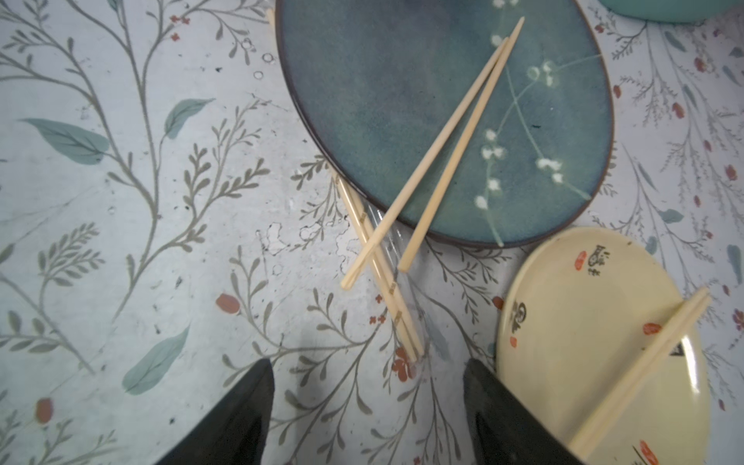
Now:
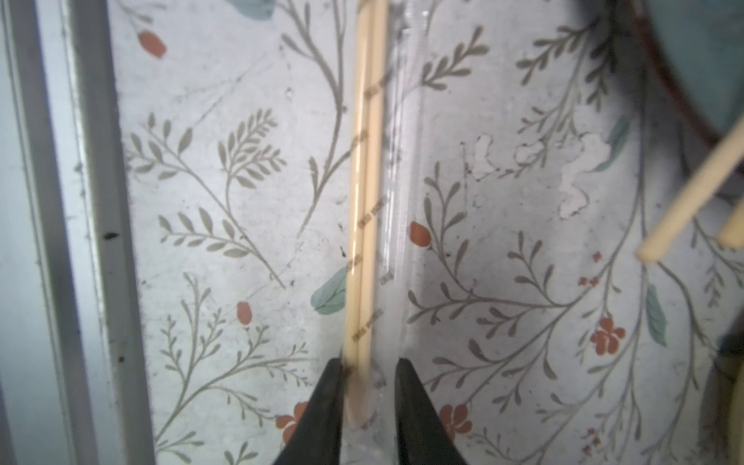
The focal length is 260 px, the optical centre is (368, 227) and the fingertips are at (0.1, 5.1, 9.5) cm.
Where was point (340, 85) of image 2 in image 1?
[156, 201]
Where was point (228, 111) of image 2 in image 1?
[53, 227]
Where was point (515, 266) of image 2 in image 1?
[315, 316]
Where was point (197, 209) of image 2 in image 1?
[6, 312]
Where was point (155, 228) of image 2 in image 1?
out of view
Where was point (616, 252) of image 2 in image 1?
[392, 293]
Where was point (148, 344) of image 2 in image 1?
out of view
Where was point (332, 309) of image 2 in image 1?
[145, 387]
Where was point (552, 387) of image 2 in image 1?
[370, 422]
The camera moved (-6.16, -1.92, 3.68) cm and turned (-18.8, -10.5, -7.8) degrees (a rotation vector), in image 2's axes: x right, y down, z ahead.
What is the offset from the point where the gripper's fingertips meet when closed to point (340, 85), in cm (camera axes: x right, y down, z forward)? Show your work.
Match in image 1: (156, 201)
Lens distortion: small
Corrected for the turn = (156, 201) rotated by (18.8, 10.5, 7.8) degrees = (220, 92)
Parallax in x = 220 - 340 = -120 px
Pixels from centre = 220 - 368 = -148 px
Depth = (focal length * move right - pixels from centre * move ahead) / parallax = (260 * (-6.16) - (-148) * 3.68) / (-120) = (-1601.6 - (-544.64)) / (-120) = -1056.96 / (-120) = 8.8 cm
Right of the camera ~ -1.0 cm
Down from the camera ~ -4.5 cm
Offset = (right, down, depth) - fingertips = (-1.0, -4.5, 8.8) - (0.1, 5.1, 9.5) = (-1.1, -9.6, -0.7) cm
Between the fingers? no
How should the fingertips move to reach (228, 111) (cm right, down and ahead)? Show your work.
Match in image 1: (53, 227)
Lens distortion: small
Corrected for the turn = (53, 227) rotated by (18.8, 10.5, 7.8) degrees = (140, 110)
Parallax in x = 140 - 228 = -88 px
Pixels from centre = 140 - 368 = -228 px
Depth = (focal length * move right - pixels from centre * move ahead) / parallax = (260 * (-6.16) - (-228) * 3.68) / (-88) = (-1601.6 - (-839.04)) / (-88) = -762.56 / (-88) = 8.7 cm
Right of the camera ~ -4.7 cm
Down from the camera ~ -3.6 cm
Offset = (right, down, depth) - fingertips = (-4.7, -3.6, 8.7) - (0.1, 5.1, 9.5) = (-4.8, -8.7, -0.8) cm
Between the fingers? no
